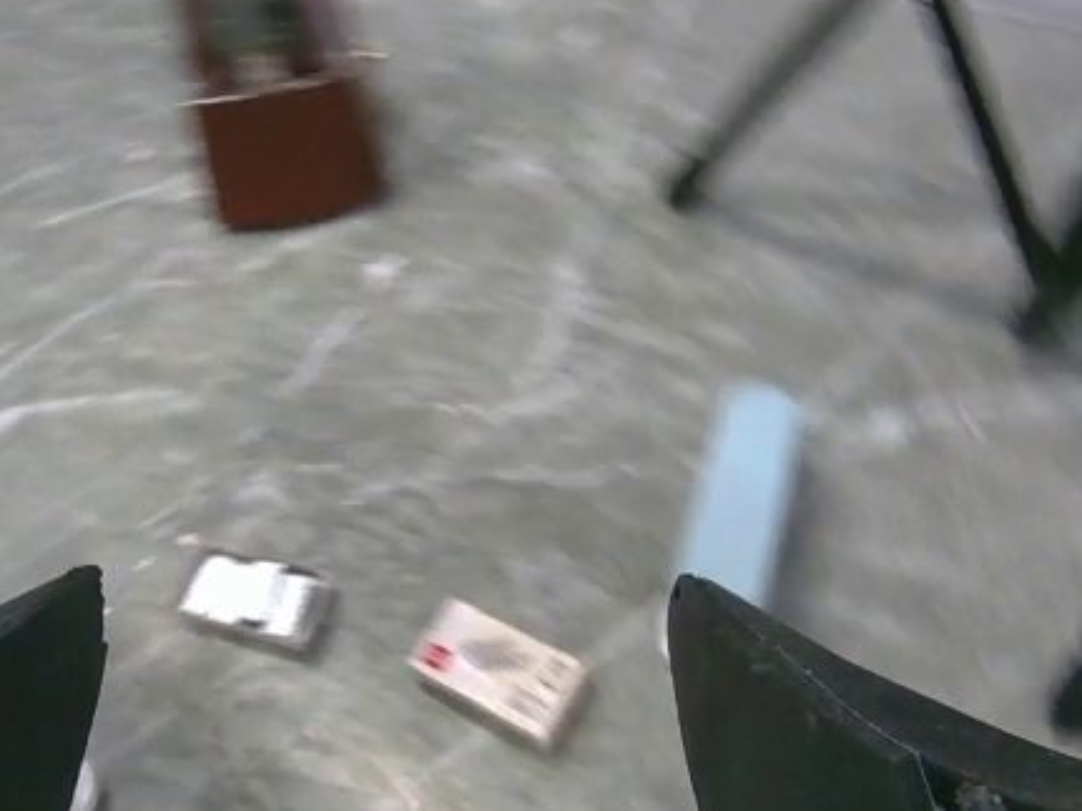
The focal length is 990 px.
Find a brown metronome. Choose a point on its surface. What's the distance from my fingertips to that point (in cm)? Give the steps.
Where the fingertips would meet: pixel (381, 602), depth ~ 14.9 cm
Brown metronome: pixel (284, 114), depth ~ 45.5 cm
Forward = object depth - fingertip depth = 45.5 - 14.9 = 30.6 cm
Right of the fingertips ~ -5.5 cm
Down from the fingertips ~ -18.7 cm
Total distance = sqrt(forward**2 + right**2 + down**2) = sqrt(30.6**2 + (-5.5)**2 + (-18.7)**2) = 36.3 cm
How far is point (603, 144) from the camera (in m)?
0.50
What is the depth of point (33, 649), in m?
0.12
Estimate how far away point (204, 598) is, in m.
0.38
